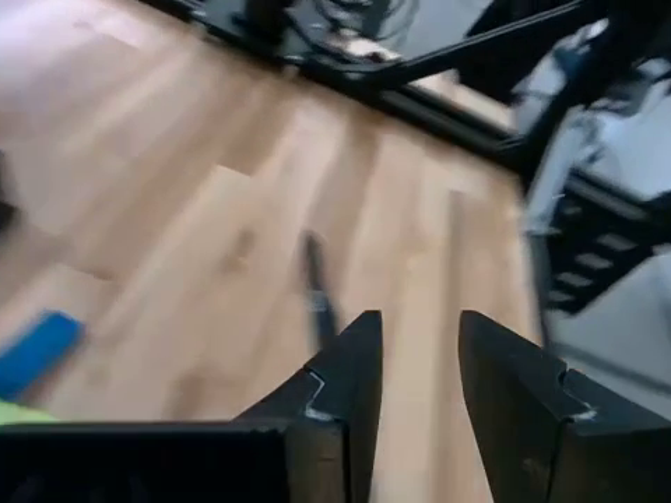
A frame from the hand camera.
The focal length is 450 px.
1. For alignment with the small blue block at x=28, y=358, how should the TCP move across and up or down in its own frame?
left: 19.8cm; down: 7.5cm
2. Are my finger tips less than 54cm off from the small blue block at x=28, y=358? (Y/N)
Y
